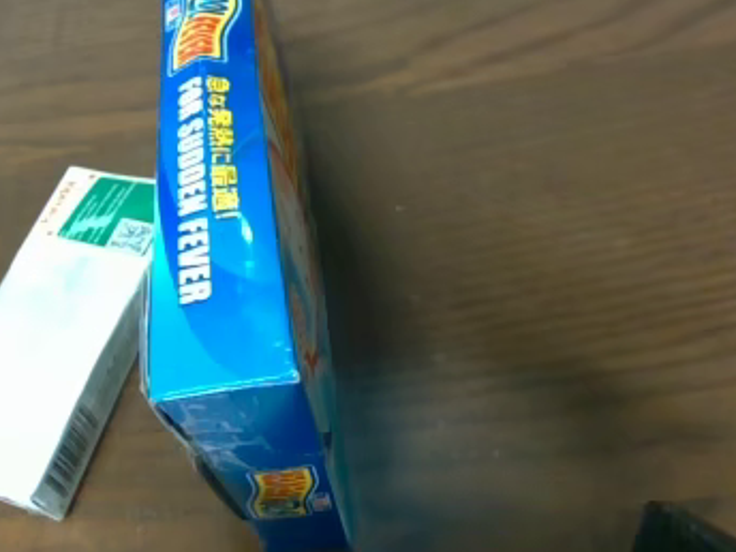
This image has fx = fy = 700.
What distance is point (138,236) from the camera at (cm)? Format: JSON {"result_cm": 23.0}
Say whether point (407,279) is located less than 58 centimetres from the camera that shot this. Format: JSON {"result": true}
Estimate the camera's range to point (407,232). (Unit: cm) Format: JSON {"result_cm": 25.5}
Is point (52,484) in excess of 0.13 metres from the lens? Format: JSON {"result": true}
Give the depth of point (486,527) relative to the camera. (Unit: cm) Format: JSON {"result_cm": 19.4}
